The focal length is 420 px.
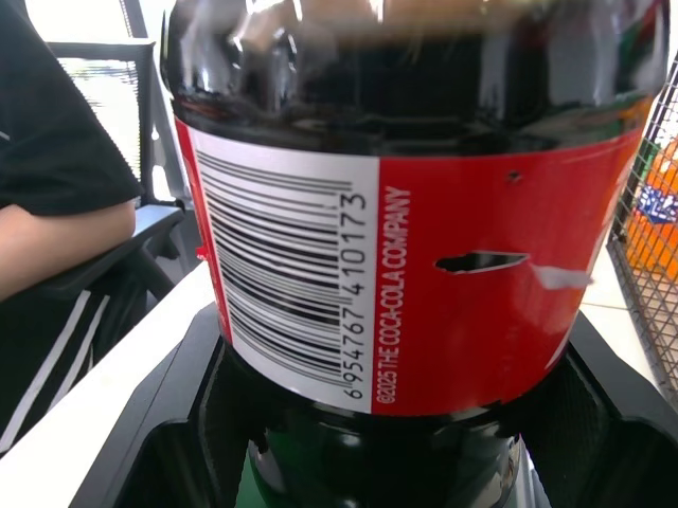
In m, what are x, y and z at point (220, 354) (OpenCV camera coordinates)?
(-0.019, 0.016, 0.067)

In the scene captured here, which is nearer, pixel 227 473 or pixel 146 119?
pixel 227 473

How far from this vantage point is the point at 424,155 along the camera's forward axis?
4.7 cm

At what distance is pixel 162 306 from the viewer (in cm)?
31.7

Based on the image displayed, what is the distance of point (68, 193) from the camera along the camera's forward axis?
43.5 centimetres

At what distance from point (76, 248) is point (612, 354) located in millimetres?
520

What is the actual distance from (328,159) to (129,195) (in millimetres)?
515

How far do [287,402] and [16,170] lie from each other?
474 mm

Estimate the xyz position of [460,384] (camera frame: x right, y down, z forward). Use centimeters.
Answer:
(1.6, 1.7, 5.4)

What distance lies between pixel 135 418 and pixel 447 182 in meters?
0.053

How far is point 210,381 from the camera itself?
0.204 feet

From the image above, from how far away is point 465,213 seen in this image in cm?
5.0

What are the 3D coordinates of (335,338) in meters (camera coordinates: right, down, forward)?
(0.000, 0.010, 0.052)

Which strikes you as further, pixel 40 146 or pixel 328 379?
pixel 40 146

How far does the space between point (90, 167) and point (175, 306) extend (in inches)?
9.38

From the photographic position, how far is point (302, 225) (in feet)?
0.166

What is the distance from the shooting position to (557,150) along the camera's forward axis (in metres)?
0.048

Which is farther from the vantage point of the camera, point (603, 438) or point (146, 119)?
point (146, 119)

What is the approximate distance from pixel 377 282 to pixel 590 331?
0.141 ft

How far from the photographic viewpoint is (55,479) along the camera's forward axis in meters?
0.196

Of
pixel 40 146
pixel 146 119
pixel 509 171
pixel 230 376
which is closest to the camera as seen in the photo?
pixel 509 171

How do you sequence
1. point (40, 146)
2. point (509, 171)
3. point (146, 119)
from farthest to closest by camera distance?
point (146, 119)
point (40, 146)
point (509, 171)

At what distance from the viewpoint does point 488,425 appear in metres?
0.060
